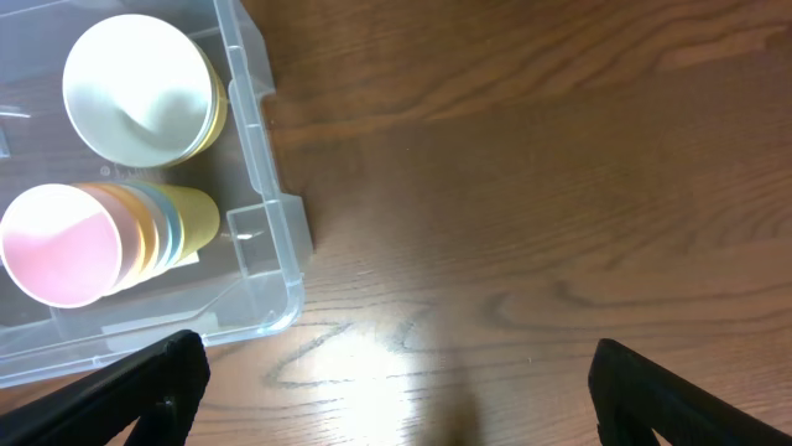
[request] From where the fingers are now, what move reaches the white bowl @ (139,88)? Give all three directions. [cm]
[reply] 23.2 cm to the left, 3.1 cm up and 30.5 cm forward.
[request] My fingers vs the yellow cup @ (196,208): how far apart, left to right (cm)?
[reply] 17.0 cm to the left.
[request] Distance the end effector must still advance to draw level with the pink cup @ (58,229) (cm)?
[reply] 14.6 cm forward.
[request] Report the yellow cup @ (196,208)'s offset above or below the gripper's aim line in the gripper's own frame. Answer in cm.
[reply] You'd move 6.2 cm down.
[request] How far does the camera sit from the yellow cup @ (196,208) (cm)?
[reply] The depth is 34.4 cm.
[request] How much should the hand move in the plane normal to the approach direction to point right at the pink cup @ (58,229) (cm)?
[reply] You'd move 20.6 cm to the left and 3.5 cm down.
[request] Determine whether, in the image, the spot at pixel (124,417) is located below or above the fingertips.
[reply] In the image, the spot at pixel (124,417) is below the fingertips.
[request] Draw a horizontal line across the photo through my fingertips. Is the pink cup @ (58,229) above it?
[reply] Yes.
